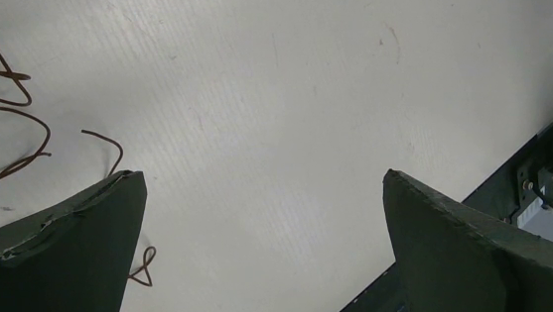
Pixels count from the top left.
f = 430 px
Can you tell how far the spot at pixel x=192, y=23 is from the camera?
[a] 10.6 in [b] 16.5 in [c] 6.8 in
[a]
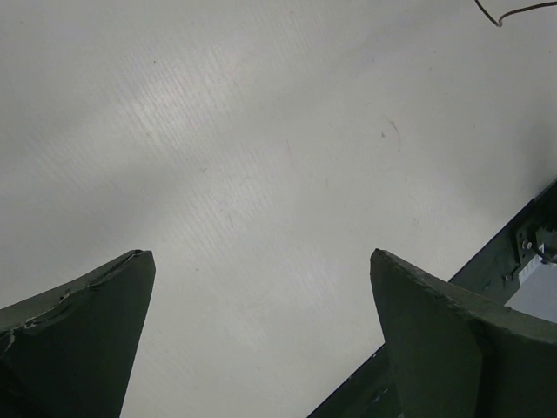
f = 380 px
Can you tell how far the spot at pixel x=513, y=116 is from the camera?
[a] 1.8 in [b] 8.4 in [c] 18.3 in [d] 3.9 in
[c]
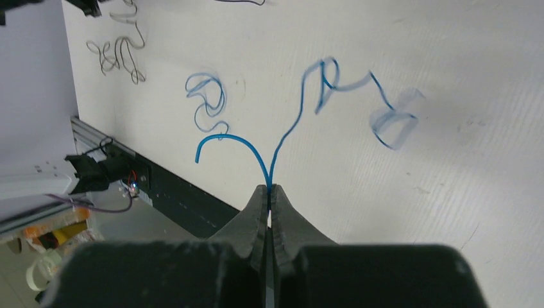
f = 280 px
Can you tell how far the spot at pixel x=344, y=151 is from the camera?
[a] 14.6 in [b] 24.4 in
[a]
